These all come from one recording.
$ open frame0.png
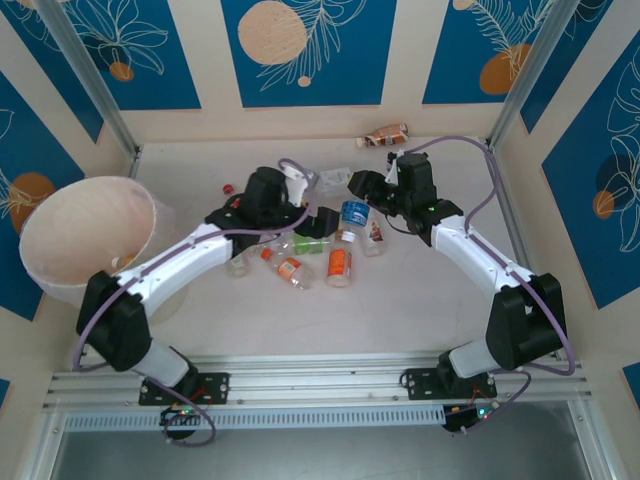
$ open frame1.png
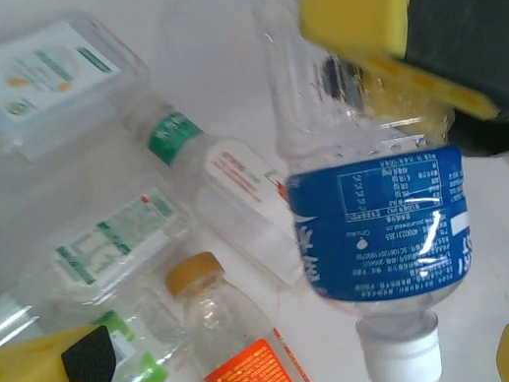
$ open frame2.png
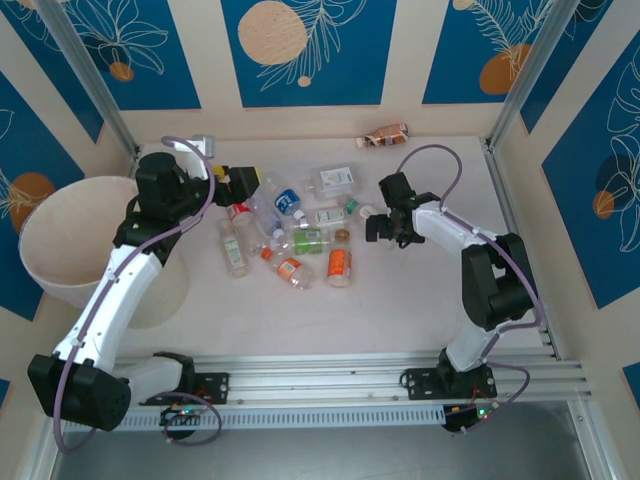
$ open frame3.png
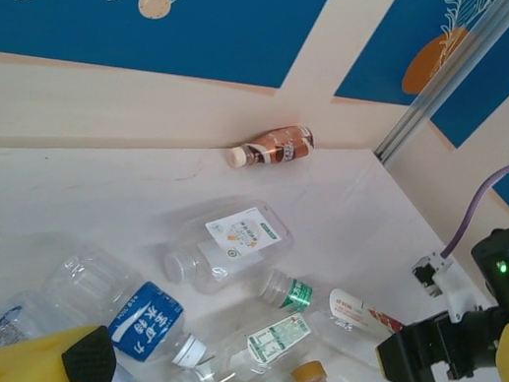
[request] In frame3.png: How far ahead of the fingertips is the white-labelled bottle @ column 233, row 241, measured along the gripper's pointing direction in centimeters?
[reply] 33.7
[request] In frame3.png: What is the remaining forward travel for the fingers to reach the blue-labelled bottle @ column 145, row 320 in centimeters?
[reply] 20.2
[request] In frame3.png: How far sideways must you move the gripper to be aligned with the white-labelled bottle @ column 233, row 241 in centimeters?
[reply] left: 8.3
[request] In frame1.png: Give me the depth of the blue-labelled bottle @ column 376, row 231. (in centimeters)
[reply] 12.1
